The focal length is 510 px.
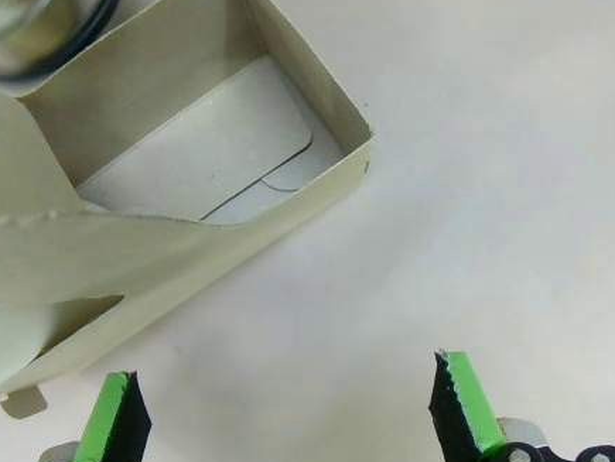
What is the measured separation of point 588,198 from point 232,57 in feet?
0.63

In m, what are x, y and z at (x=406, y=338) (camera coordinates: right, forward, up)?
(0.047, 0.236, -0.051)

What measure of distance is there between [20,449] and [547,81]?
1.183ft

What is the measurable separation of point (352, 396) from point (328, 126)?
0.429 ft

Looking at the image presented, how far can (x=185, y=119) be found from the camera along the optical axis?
0.26 metres

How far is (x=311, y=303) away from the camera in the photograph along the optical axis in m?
0.24

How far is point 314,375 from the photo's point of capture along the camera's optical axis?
239mm

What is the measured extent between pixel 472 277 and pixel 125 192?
18.1cm

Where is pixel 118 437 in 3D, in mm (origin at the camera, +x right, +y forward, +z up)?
(-45, 109, -49)

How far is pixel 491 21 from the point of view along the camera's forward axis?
24.8cm

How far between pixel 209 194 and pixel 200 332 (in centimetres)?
6.9

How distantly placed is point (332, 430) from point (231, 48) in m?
0.19

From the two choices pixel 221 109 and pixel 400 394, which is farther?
pixel 221 109

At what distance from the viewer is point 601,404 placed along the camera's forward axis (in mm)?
222

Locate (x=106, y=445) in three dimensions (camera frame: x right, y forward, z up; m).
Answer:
(-0.044, 0.101, -0.048)

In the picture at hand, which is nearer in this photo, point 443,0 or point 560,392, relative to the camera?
point 560,392

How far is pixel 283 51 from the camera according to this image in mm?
220

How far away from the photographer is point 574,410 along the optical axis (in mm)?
223

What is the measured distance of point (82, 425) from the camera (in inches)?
9.75

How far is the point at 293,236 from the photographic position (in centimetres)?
24.7
